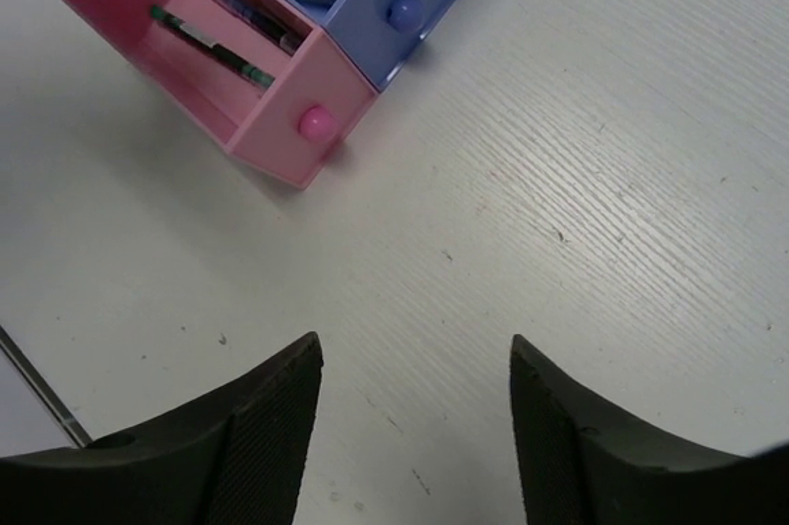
[request] Distance from the jaw tips to the round knob at pixel (407, 10) along the approach axis? Roughly is fine.
[reply] About 20cm along the axis.
[request] Is the round knob at pixel (407, 10) sitting left or right of the fingertips?
[reply] Left, that's it.
